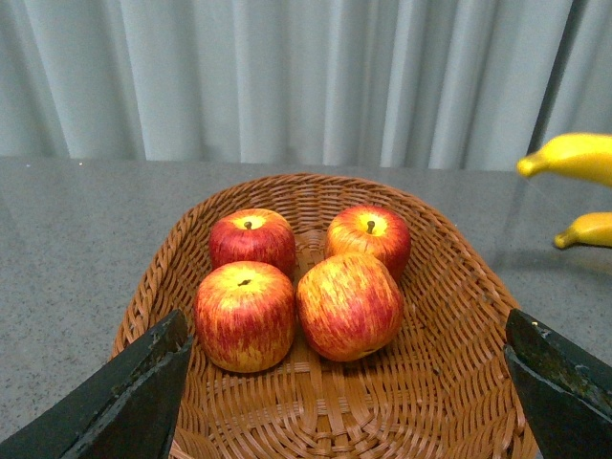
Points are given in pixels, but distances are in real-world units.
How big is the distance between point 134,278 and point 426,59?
52.1 centimetres

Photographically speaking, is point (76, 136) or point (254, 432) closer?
point (254, 432)

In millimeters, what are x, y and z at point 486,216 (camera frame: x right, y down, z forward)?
(233, -24, 492)

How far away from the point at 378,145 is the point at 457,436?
51.7cm

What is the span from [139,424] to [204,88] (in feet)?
2.091

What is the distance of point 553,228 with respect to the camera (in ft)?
1.539

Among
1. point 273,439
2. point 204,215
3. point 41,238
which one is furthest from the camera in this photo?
point 41,238

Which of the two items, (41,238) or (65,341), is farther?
(41,238)

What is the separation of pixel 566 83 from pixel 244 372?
63.8cm

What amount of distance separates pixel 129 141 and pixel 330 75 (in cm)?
37.4

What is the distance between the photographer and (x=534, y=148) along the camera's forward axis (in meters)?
0.643

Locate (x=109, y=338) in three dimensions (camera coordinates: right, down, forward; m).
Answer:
(-0.154, 0.081, 0.297)

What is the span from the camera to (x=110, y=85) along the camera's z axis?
0.621 meters

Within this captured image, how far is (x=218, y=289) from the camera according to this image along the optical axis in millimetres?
238

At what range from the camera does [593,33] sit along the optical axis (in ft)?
1.774

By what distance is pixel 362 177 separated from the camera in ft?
2.008

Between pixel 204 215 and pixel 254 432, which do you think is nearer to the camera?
pixel 254 432

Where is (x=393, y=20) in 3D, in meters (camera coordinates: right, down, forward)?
(0.128, -0.314, 0.554)

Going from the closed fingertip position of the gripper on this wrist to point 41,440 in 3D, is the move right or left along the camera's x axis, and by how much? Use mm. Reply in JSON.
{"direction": "left", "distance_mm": 50}

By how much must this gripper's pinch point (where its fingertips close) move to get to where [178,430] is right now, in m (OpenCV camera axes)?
(-0.070, 0.073, 0.080)

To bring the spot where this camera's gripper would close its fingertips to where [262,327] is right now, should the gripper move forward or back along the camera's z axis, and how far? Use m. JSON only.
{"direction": "forward", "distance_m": 0.126}

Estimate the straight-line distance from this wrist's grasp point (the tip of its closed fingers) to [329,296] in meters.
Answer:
0.131

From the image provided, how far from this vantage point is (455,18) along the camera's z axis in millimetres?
546

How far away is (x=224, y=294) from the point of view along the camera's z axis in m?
0.234

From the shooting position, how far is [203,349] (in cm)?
25.9

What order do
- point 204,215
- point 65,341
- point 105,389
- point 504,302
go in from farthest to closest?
point 204,215, point 65,341, point 504,302, point 105,389

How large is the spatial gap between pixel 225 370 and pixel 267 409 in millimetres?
41
